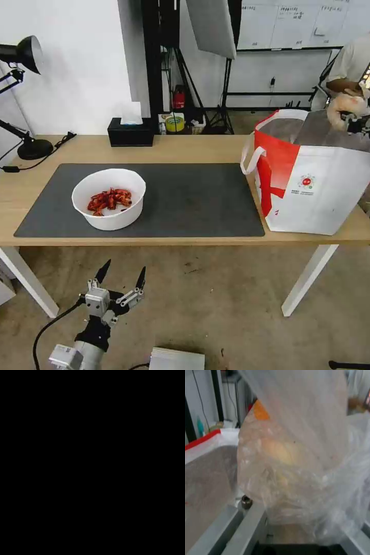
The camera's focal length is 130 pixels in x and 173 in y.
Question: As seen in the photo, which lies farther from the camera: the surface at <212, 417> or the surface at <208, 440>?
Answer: Of the two, the surface at <212, 417> and the surface at <208, 440>, the farther is the surface at <212, 417>.

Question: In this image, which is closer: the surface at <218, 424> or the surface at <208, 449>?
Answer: Depth-wise, of the surface at <218, 424> and the surface at <208, 449>, the nearer is the surface at <208, 449>.

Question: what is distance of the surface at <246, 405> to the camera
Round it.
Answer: The range from the camera to the surface at <246, 405> is 220 cm.

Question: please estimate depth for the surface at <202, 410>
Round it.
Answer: From where the picture was taken, the surface at <202, 410> is about 100 cm away.

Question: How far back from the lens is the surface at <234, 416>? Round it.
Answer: The surface at <234, 416> has a depth from the camera of 177 cm.

